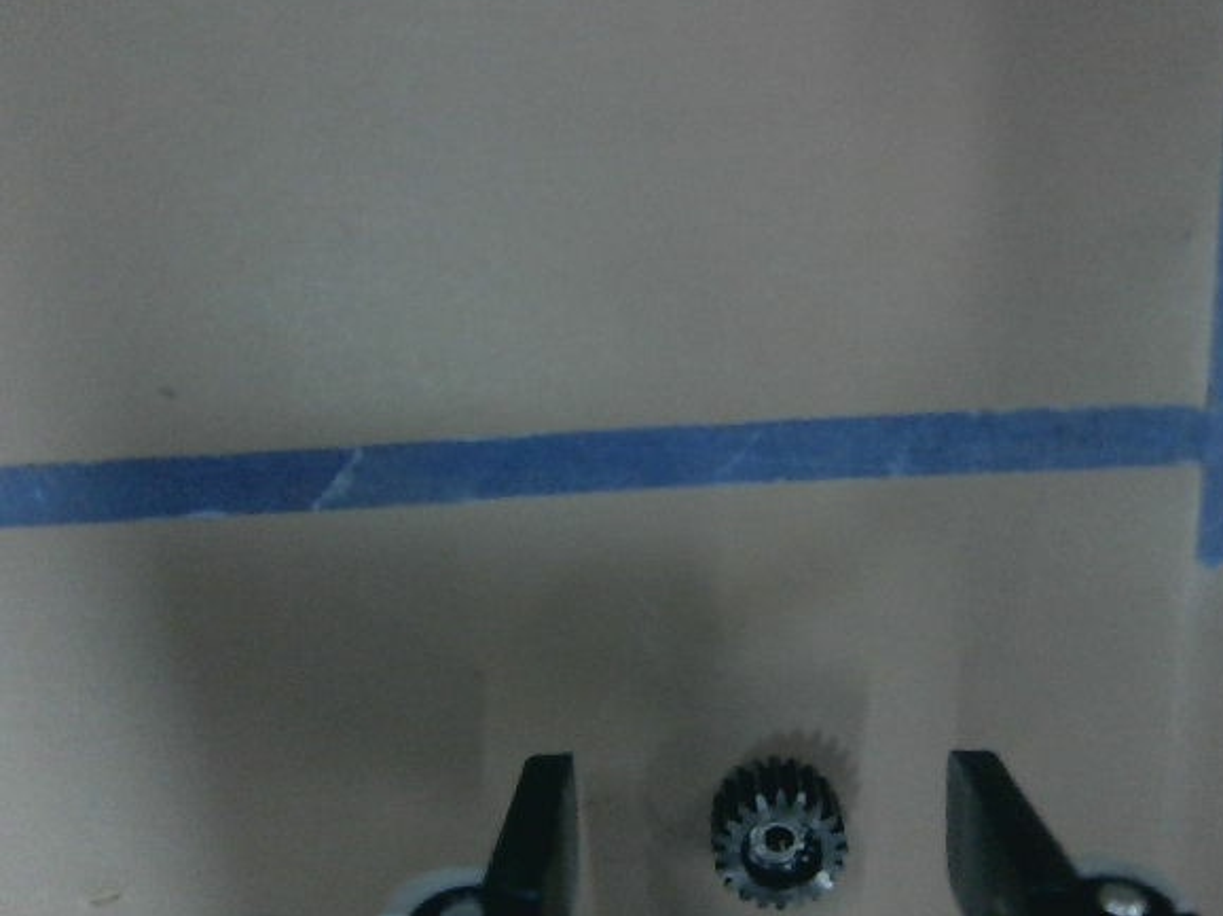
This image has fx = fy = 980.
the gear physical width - 0.9 inches.
